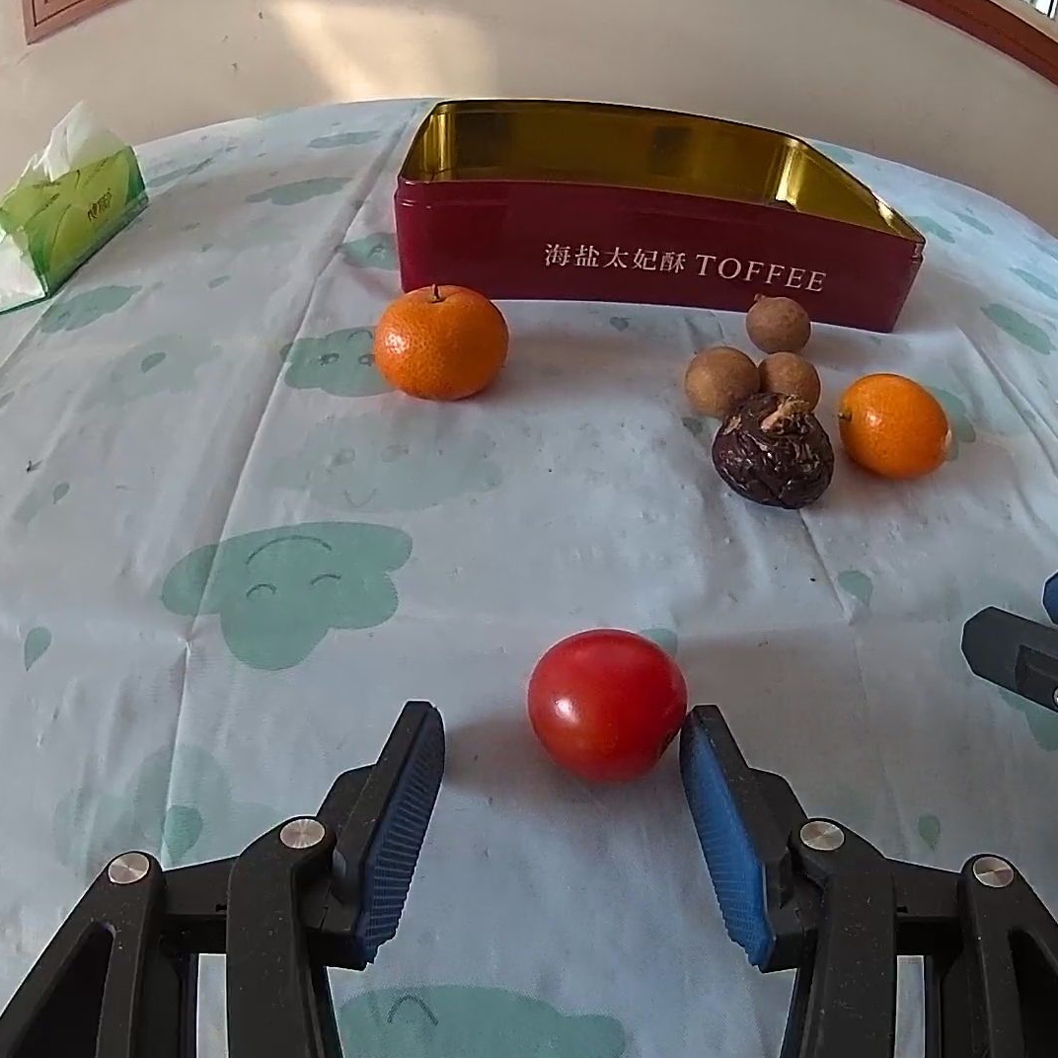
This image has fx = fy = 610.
To pan the camera from the wrinkled dark fruit at (774, 450) toward the red tomato at (606, 704), which way should it not turn, right or left?
right
Should the operator aim the camera further left or right to push the orange at (894, 426) out of the frame sooner?
left
Would the left-right distance between the orange at (894, 426) and the red tomato at (606, 704) start shrinking if the orange at (894, 426) rolled toward the right of the picture?
no
In 'the red tomato at (606, 704) is ___ the camera than the orange at (894, 426)', which phrase, farther from or closer to, would make the sentence right?
closer to
